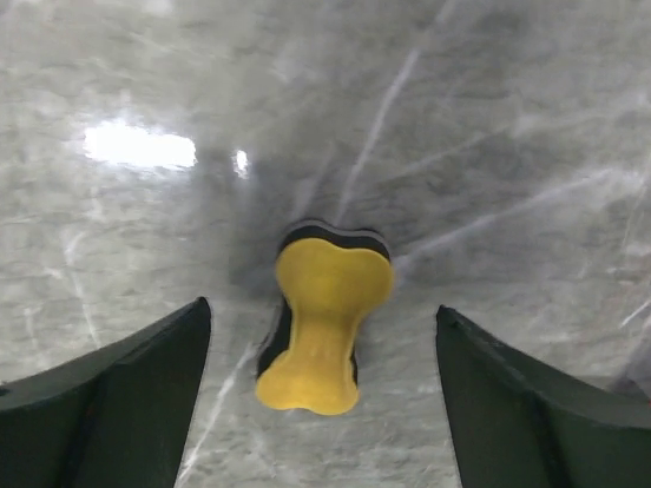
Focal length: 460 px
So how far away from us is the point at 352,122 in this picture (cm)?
~14.3 centimeters

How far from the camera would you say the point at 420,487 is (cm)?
~22.7 centimeters

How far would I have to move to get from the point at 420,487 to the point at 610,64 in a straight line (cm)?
~20.3 centimeters

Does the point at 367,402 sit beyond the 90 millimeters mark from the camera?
Yes

